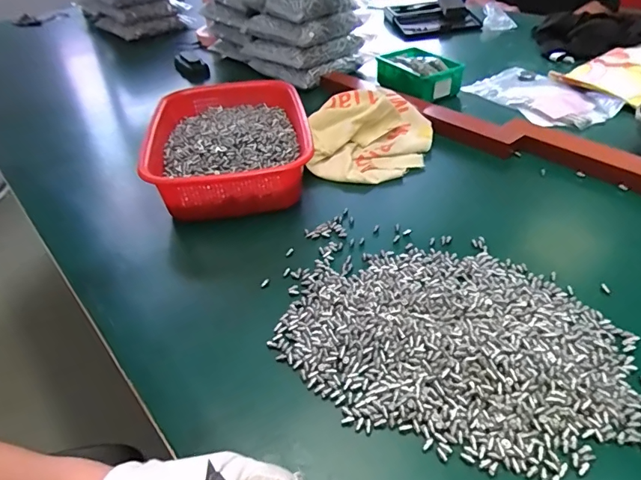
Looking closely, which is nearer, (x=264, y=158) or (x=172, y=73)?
(x=264, y=158)

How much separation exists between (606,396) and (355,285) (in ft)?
0.730

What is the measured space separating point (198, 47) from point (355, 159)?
2.238 ft

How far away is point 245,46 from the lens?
902 mm

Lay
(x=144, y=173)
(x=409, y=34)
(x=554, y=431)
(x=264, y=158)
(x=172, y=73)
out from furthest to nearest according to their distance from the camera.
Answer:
(x=172, y=73) > (x=409, y=34) > (x=264, y=158) > (x=144, y=173) > (x=554, y=431)

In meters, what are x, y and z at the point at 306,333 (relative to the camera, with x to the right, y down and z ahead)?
(-0.012, 0.084, 0.399)

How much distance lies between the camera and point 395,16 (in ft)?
3.813

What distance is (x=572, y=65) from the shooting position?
2.913ft

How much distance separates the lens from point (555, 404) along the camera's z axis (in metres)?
0.331

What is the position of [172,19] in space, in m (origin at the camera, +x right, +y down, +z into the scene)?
(-0.391, -0.584, 1.175)

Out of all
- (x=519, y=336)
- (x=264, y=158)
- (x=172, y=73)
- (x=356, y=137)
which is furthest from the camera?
(x=172, y=73)

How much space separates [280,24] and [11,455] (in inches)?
30.15

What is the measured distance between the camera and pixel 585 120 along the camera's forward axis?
0.681m

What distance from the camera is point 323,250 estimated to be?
1.598ft

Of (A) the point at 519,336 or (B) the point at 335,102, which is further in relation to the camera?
(B) the point at 335,102

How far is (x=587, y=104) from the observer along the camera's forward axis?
28.86 inches

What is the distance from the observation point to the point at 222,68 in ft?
3.314

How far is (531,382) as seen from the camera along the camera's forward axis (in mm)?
342

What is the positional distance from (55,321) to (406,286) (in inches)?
68.86

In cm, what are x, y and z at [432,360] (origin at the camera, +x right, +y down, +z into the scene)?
(9.2, 9.9, 36.4)

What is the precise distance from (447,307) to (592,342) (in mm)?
118

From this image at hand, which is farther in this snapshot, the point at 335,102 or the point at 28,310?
the point at 28,310

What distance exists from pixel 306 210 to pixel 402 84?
38.4cm
